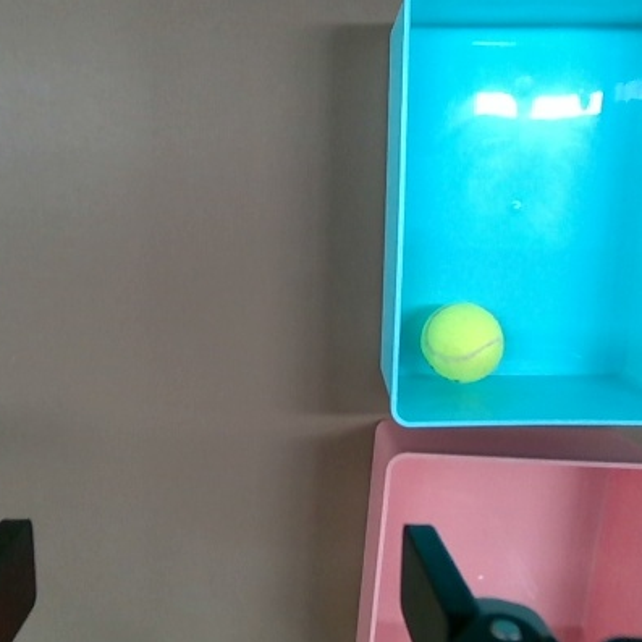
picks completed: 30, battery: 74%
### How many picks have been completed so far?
30 picks

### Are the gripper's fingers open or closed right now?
The gripper is open, with its two fingers spread wide apart.

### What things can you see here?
I can see a tennis ball, a blue bin, a pink bin and the dark fingers of a gripper, all over a plain brownish-grey surface.

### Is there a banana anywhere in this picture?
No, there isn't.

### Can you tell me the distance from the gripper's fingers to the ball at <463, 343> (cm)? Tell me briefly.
The ball at <463, 343> is 35.9 centimetres away.

